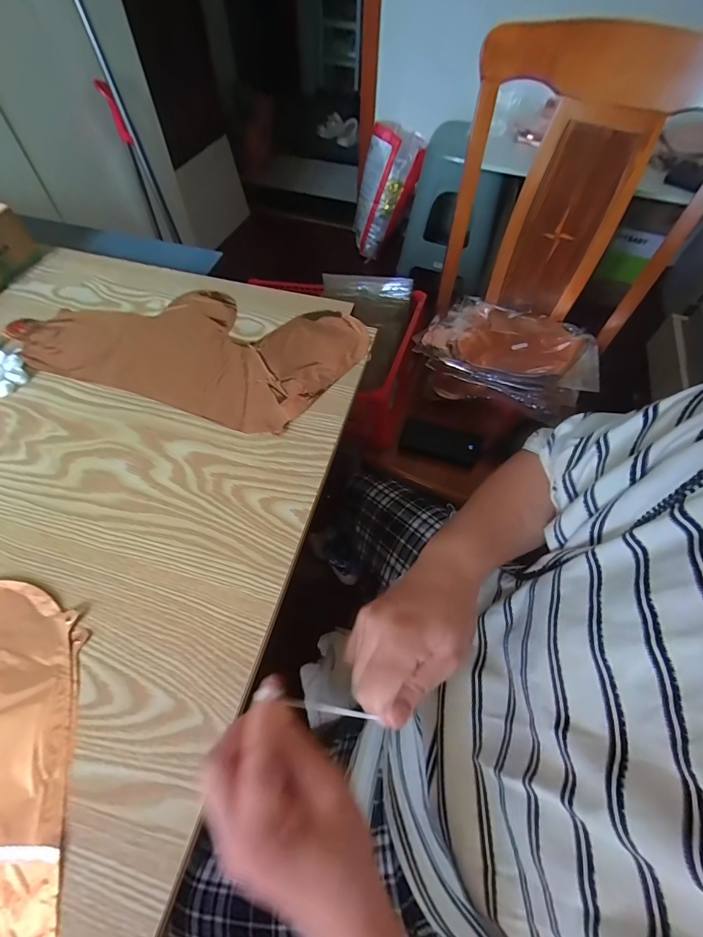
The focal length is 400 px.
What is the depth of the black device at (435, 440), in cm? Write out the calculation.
Edges: (401, 433), (481, 454)
True size ≈ 16.8 cm
Size in the image = √((481 - 401)² + (454 - 433)²) = 83 px
Distance from the camera = focal length · true size / size in the image = 400 · 16.8 / 83 = 81.0 cm
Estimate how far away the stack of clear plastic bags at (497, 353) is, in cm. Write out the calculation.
Edges: (434, 317), (598, 390)
True size ≈ 37.5 cm
Size in the image = √((598 - 434)² + (390 - 317)²) = 180 px
Distance from the camera = focal length · true size / size in the image = 400 · 37.5 / 180 = 83.3 cm
